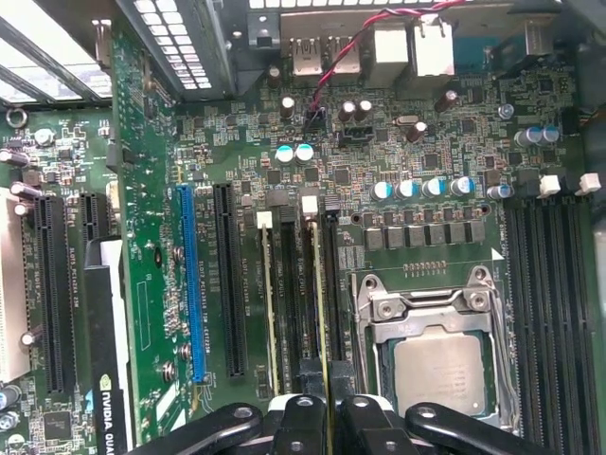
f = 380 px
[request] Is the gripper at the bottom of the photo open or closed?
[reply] Closed, or very nearly so.
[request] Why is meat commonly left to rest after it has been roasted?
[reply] Resting allows the meat to retain more of its juices when it is carved.
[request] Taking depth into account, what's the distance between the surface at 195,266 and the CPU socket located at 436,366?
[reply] 0.125 metres
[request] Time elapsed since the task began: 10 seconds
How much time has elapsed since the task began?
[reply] A total of 10 seconds has elapsed since the task began.
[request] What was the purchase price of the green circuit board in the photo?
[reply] Cannot be determined from the photo.
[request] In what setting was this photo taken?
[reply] The photo shows the inside of a computer case, with a green motherboard and its components in view.
